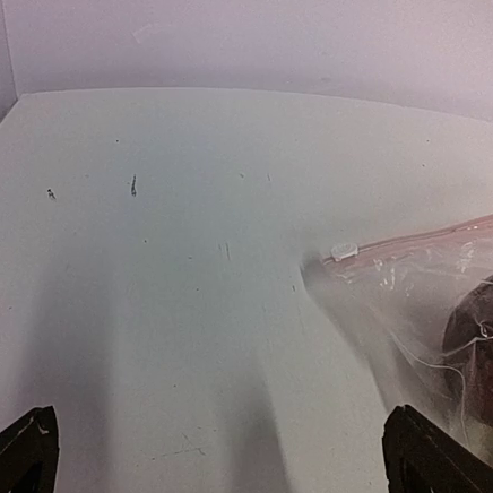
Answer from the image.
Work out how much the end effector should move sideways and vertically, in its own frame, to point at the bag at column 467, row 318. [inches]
right by 6.0 inches, then down by 1.7 inches
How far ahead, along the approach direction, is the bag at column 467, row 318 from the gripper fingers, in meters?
0.100 meters
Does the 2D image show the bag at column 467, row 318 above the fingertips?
yes
